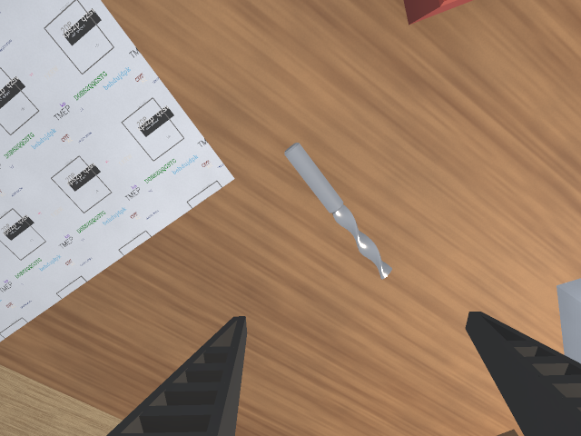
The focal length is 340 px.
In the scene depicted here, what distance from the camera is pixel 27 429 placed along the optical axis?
1486 millimetres

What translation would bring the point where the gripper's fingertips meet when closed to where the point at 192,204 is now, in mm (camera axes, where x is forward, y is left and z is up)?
(93, 82, 43)

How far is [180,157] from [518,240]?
0.218 m

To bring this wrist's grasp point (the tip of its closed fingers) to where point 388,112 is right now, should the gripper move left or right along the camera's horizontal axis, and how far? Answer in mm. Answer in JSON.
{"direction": "right", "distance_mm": 33}

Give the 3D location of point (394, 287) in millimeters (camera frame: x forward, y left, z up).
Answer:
(228, -70, -47)

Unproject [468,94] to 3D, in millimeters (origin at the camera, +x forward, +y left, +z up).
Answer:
(188, -99, 69)

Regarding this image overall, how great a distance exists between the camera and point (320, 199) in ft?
0.649

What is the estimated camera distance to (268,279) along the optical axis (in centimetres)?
22.5

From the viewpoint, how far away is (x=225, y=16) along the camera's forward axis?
17.3 centimetres

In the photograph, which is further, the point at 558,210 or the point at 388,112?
the point at 558,210

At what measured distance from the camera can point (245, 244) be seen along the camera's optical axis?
216 mm

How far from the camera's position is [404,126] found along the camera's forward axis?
0.633 ft

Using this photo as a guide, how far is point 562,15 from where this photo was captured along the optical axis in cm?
17.6

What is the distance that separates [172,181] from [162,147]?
0.020 meters

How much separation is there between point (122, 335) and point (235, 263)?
0.327 ft

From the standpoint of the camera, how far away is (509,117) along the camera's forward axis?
0.631 ft

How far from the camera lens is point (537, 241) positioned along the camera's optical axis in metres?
0.218

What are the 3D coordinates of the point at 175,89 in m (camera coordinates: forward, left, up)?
(0.185, 0.063, 0.070)

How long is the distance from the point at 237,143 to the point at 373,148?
79 millimetres

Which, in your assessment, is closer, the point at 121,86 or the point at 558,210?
the point at 121,86

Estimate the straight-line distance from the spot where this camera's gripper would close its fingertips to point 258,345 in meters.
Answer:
0.148

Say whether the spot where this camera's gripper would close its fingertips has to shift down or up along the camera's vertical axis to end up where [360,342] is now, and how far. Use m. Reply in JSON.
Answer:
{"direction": "down", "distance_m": 0.055}

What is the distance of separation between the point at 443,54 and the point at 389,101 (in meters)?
0.035

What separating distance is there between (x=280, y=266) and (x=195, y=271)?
0.055m
